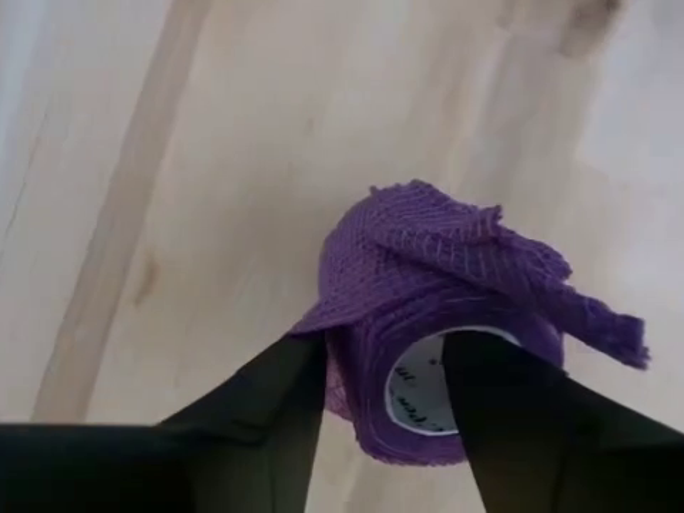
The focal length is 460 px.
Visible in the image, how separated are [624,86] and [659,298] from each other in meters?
0.079

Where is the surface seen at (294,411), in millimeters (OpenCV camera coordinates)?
(-8, 24, 72)

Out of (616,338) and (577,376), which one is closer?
(616,338)

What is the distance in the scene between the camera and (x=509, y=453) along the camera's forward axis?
72mm

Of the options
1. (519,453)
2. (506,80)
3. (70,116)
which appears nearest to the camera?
(519,453)

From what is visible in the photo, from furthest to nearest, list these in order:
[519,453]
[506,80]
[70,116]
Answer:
[506,80] > [70,116] > [519,453]

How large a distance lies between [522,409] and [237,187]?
0.107 m

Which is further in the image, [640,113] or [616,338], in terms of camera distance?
[640,113]

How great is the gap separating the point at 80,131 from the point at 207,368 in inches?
3.23

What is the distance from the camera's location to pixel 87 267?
138mm

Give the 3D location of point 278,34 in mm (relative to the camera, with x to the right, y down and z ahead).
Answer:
(-20, -69, 143)

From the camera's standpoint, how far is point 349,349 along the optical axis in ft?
0.314

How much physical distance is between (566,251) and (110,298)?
0.509 ft

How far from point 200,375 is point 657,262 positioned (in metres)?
0.170

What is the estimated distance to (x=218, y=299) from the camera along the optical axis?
0.480 ft

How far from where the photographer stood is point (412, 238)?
0.097m

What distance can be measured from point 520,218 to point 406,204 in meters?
0.071

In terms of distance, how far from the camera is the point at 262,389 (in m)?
0.069

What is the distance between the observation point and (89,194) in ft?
0.449

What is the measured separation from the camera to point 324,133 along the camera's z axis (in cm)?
14.8

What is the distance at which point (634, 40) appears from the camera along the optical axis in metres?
0.165

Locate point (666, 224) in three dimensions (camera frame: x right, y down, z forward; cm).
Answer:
(12.0, -1.2, 17.3)

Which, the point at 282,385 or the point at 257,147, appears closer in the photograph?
the point at 282,385
